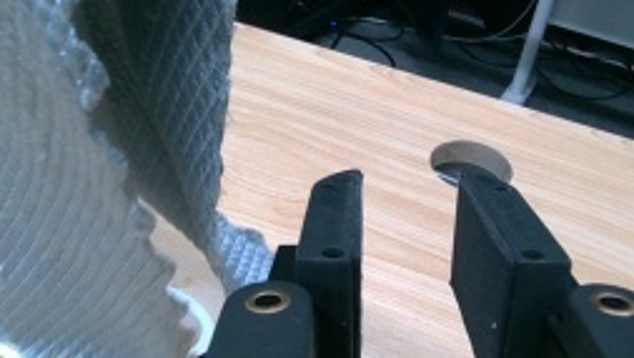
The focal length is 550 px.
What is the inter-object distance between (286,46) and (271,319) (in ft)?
1.259

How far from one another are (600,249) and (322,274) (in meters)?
0.250

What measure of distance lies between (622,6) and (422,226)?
52.67 inches

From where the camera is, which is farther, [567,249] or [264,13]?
[264,13]

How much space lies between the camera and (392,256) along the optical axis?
26.6 cm

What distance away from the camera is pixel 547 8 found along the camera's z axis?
1381 mm

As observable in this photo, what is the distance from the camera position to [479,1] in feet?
6.095

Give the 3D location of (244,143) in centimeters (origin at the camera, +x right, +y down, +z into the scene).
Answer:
(-4.3, -2.1, 33.4)

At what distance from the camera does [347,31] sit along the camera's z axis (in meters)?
1.879

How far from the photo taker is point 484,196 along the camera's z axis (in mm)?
93

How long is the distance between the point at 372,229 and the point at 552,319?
0.681 ft

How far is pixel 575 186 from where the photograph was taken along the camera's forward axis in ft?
1.019

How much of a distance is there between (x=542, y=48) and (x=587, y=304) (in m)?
1.951

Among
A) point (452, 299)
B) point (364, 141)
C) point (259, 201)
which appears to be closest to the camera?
point (452, 299)

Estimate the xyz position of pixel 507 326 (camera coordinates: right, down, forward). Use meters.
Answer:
(0.028, 0.021, 0.076)

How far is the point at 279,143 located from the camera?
1.099 feet

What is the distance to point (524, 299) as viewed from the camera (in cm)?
7.4

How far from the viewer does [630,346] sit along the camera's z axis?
0.059 meters

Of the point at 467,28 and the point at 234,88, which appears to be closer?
the point at 234,88

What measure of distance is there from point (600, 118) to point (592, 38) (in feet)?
1.258

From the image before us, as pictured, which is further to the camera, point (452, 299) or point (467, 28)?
point (467, 28)

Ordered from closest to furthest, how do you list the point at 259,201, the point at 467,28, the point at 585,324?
the point at 585,324, the point at 259,201, the point at 467,28

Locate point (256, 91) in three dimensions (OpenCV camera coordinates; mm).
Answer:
(-40, -59, 379)
